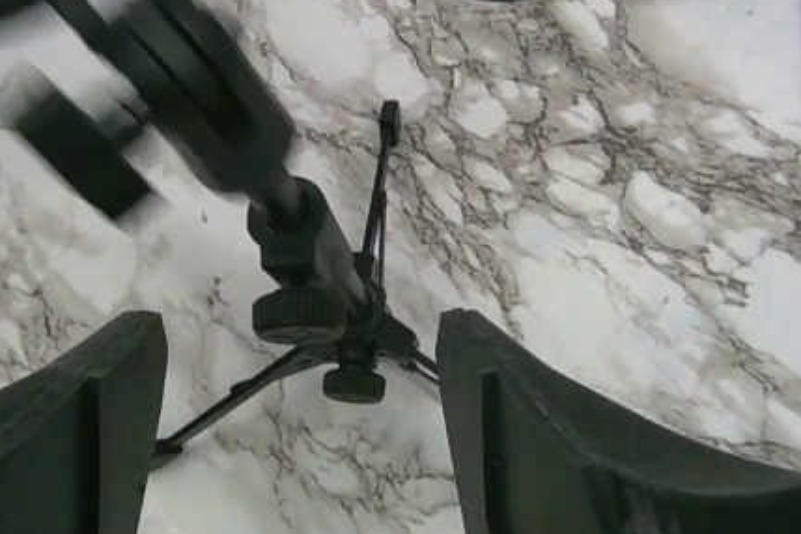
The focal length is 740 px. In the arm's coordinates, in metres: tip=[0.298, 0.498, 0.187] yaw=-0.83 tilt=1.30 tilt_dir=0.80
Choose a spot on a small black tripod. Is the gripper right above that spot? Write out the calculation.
Small black tripod: pixel (309, 318)
Where the gripper would land: (395, 445)
Gap right in the image ~ -0.003 m
Gap up in the image ~ 0.010 m
Image right, in the arm's axes = (cos(yaw), sin(yaw)) = (cos(-0.83), sin(-0.83)) = (0.675, -0.738)
Image up, in the arm's axes = (-sin(yaw), cos(yaw)) = (0.738, 0.675)
Move = gap right * image right + gap up * image up = -0.003 * (0.675, -0.738) + 0.010 * (0.738, 0.675) = (0.005, 0.009) m
Goal = tip + move = (0.298, 0.498) + (0.005, 0.009) = (0.303, 0.507) m
Length of the move = sqrt(0.005**2 + 0.009**2) = 0.010 m
Lined up (within 0.02 m)? 0.010 < 0.02, so yes
